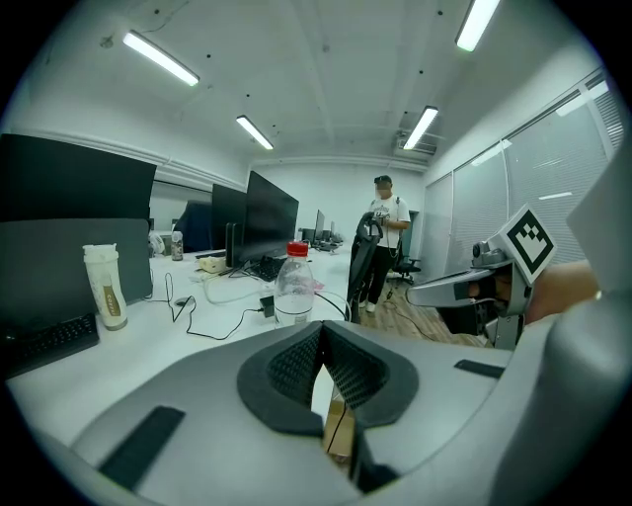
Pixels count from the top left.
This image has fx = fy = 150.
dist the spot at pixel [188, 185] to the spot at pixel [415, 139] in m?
4.30
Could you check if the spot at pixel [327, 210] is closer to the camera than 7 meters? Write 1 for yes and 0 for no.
1
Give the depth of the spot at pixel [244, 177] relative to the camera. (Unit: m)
3.64
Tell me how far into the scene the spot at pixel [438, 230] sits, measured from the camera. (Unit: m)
2.45
